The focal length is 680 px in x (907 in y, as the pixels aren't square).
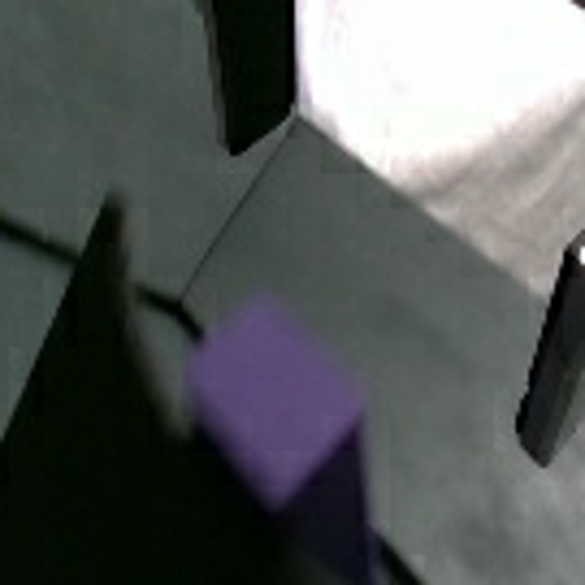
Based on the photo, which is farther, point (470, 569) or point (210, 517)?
point (470, 569)

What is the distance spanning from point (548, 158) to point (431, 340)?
21.2cm

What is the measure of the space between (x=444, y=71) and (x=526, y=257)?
16.4cm

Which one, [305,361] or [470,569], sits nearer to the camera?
[305,361]

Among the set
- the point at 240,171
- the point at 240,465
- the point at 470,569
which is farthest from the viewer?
the point at 240,171

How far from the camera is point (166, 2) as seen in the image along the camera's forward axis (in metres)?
0.51

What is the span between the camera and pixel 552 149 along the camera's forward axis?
570mm

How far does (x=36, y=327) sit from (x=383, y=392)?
0.658 ft

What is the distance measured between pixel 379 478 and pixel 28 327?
0.618 ft

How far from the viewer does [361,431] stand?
0.400ft

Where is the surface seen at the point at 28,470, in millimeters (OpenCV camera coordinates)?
(-61, 31, 159)

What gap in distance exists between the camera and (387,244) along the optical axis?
504 mm

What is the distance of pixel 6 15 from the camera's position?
393 millimetres

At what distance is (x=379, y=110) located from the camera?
67.7 cm

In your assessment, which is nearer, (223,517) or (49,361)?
(223,517)

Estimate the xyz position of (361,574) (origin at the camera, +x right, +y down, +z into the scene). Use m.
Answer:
(0.015, 0.047, 0.146)

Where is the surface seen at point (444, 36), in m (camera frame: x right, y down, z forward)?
(0.145, -0.182, 0.657)

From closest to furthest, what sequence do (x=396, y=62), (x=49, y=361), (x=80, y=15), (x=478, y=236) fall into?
(x=49, y=361)
(x=80, y=15)
(x=478, y=236)
(x=396, y=62)

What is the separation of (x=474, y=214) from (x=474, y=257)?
0.363 feet

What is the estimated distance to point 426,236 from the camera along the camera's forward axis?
0.51 metres

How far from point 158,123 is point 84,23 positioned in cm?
6.6

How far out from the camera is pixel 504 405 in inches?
15.87

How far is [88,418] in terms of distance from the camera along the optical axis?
15.0 cm
